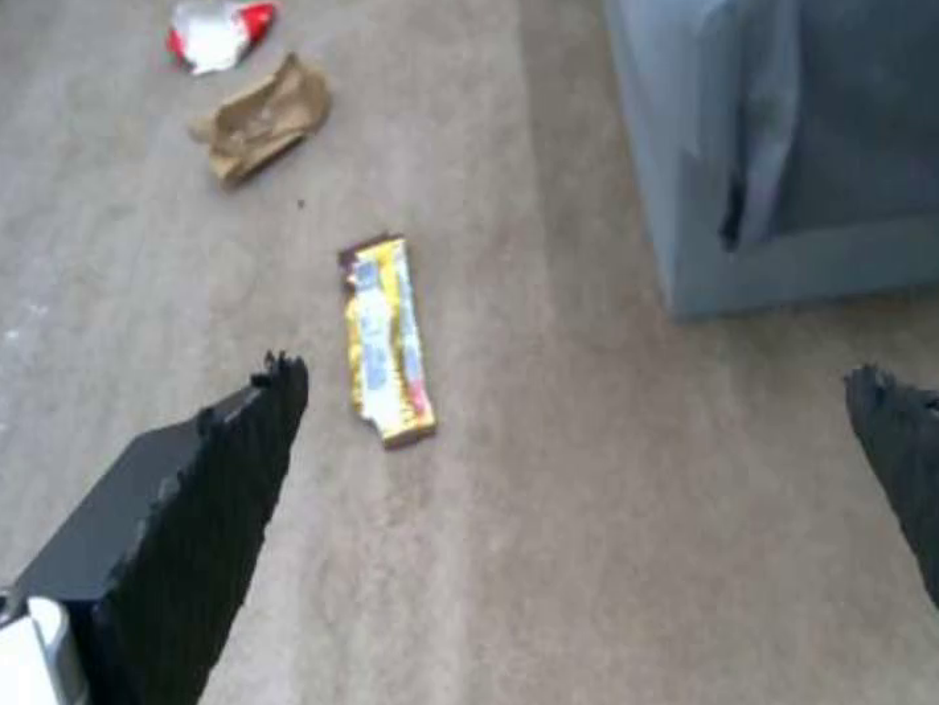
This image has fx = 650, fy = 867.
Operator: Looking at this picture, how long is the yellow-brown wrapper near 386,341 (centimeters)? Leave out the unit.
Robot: 20.9
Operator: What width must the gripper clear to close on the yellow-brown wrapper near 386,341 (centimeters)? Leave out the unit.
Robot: 7.8
